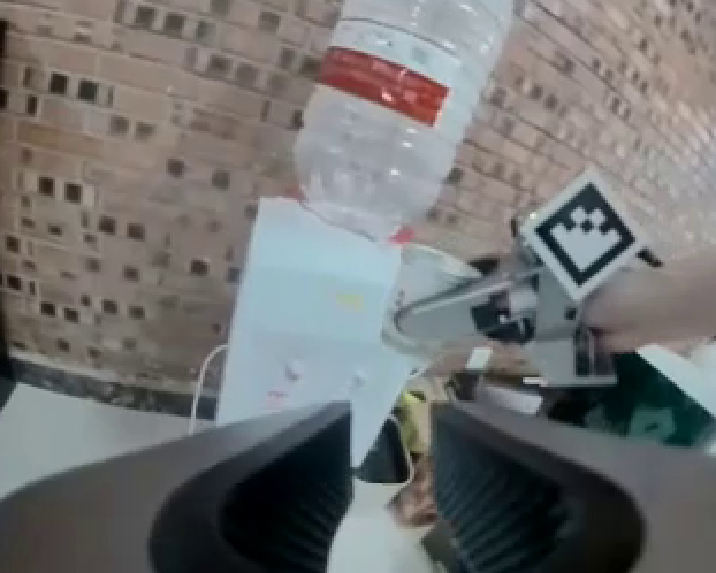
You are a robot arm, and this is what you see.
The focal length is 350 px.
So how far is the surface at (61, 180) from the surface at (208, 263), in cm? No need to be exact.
41 cm
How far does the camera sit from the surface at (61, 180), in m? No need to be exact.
0.65 m
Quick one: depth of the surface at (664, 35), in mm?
746 mm
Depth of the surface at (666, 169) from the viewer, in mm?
1048 mm
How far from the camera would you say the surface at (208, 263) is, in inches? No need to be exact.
33 in
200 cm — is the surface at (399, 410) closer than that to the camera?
yep
